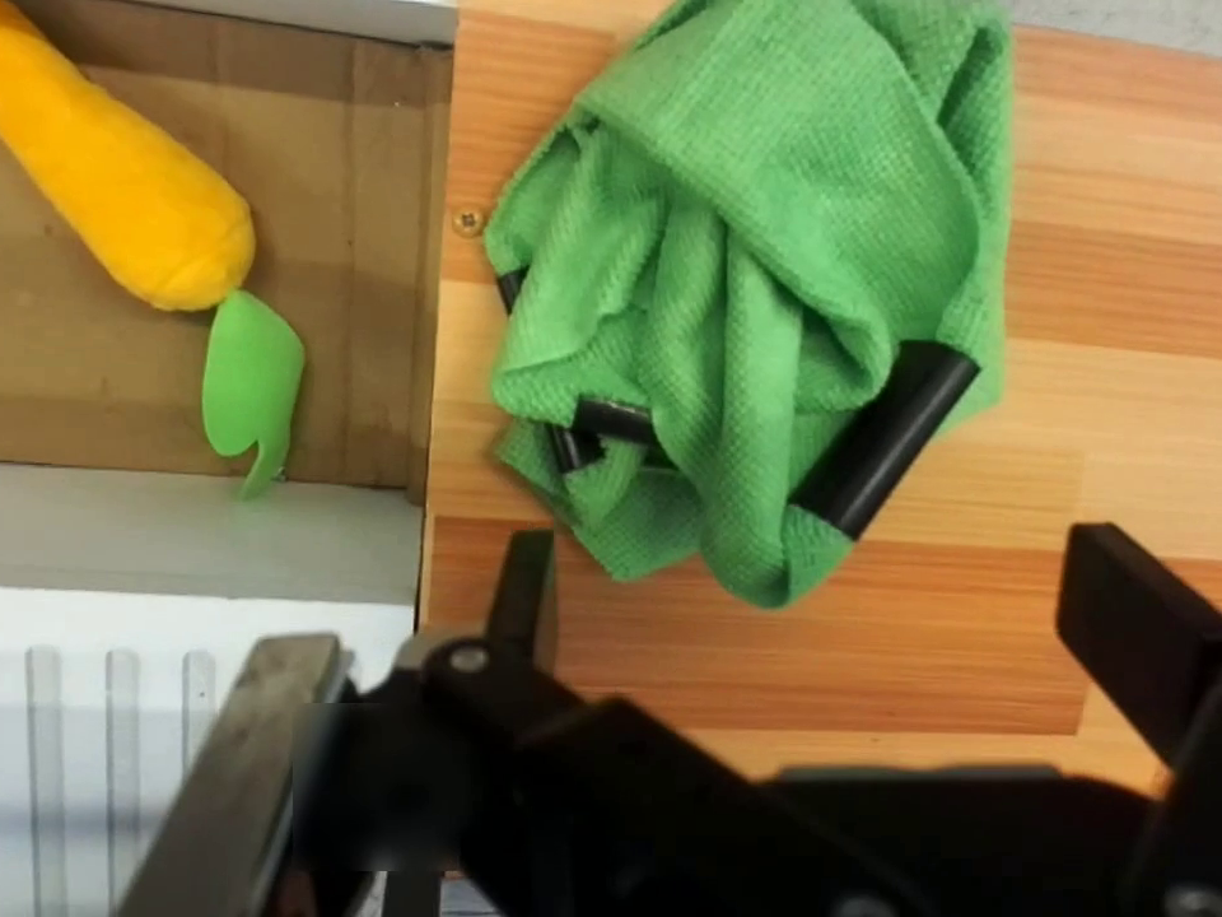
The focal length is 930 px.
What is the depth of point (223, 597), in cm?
24.5
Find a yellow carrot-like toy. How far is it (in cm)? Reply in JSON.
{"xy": [129, 205], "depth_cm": 26.6}
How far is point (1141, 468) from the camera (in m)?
0.273
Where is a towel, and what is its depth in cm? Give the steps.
Pixel: (759, 191)
Edge pixels: (504, 304), (1003, 304)
Size in the image = 1003 − 504 = 499 px
Actual size ≈ 11.8 cm
Distance = focal length × actual size ÷ size in the image = 930 × 11.8 ÷ 499 = 22.0 cm
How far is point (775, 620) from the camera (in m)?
0.268
